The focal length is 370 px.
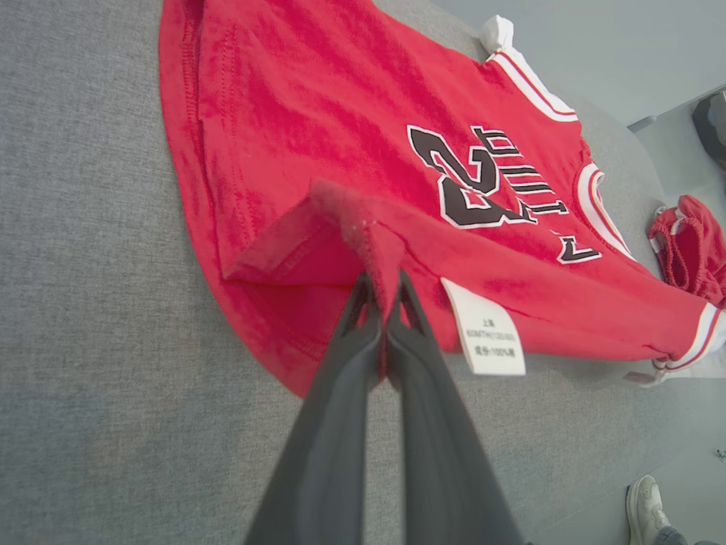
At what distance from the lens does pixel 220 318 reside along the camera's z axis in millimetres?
170

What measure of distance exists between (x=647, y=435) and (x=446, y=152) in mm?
368

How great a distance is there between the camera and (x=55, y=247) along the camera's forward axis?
0.14 meters

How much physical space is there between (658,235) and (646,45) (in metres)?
0.58

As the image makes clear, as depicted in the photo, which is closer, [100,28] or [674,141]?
[100,28]

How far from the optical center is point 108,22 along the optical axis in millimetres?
168

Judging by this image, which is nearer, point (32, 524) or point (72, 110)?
point (32, 524)

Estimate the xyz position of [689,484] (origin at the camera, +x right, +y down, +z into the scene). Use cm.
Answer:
(106.5, 69.3, 113.0)

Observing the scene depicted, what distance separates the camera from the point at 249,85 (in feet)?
0.62

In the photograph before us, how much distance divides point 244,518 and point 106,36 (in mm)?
230

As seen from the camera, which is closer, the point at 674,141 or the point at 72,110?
the point at 72,110

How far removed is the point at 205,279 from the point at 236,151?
66mm

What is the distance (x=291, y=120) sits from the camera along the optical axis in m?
0.20

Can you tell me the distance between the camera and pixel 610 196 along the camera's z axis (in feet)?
1.36

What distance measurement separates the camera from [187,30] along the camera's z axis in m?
0.18

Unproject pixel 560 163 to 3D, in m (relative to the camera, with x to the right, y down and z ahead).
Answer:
(0.194, -0.107, 0.350)

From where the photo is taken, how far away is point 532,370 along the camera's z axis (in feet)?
0.90

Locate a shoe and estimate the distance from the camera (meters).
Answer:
(647, 502), 0.843 meters
